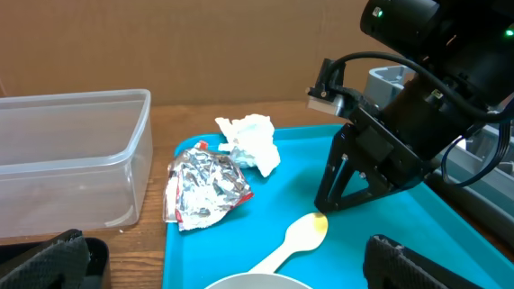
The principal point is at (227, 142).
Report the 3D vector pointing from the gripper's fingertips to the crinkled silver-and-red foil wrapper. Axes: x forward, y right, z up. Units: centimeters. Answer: (22.3, -2.2, -1.9)
